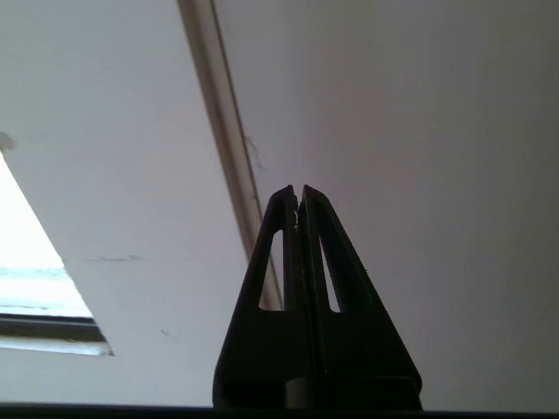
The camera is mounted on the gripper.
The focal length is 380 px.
- At what distance from the camera does pixel (95,92) appear? Answer in m.
- ~0.548 metres.
- What is the Euclidean distance between pixel (95,92) and pixel (464,201)? Answer in m.
- ~0.562 metres.
- How far is pixel (438,133) to pixel (89,227)? Answer in m.
- ~0.608 metres.
- How far does pixel (95,336) lie from the point of view of this shot? Answer in m.
- ~0.941 metres.
- How far away does pixel (392,84) sit from the point where this was shot? Answer in m.
- ~0.496 metres.
- Pixel (89,227) — depth? Answer in m.
- ~0.688 metres.
- Need depth of pixel (156,233) from the camera. Answer in m.
- ~0.659 metres.
- how far away is pixel (156,233) from pixel (392,84)
Answer in m.
- ~0.447 metres.
